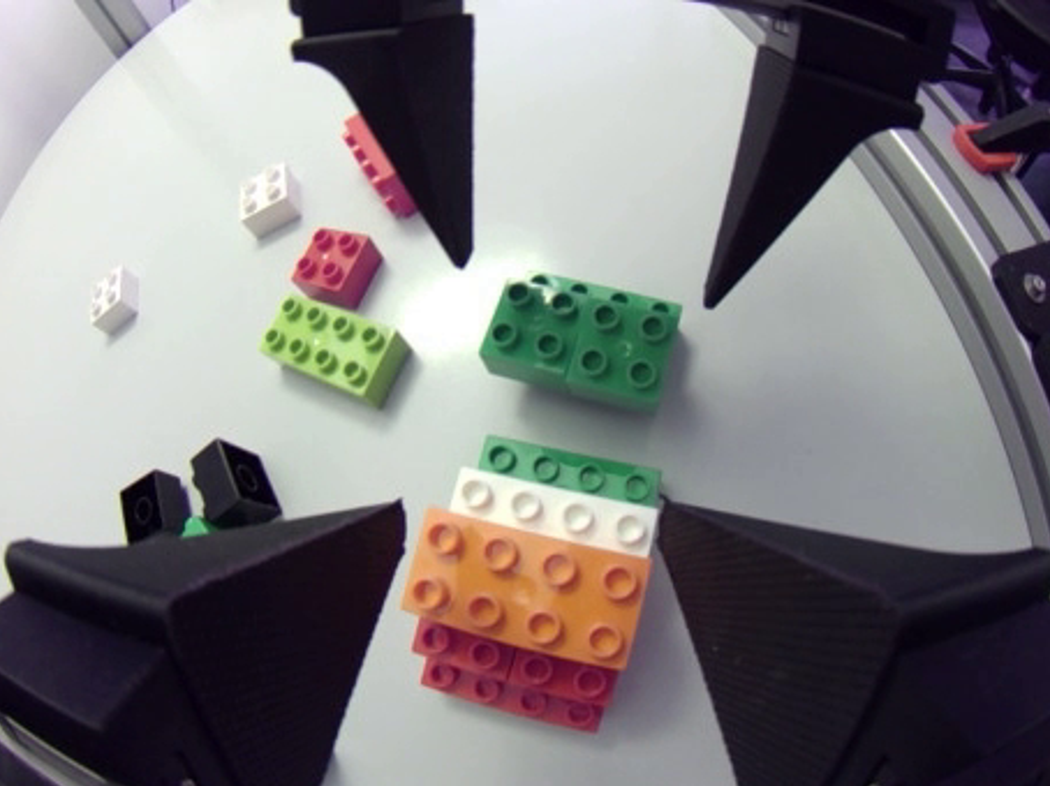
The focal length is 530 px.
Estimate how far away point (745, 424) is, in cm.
19.2
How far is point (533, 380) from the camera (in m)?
0.18
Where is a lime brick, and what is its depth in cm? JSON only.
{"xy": [334, 345], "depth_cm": 21.1}
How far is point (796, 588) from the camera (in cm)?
6.1
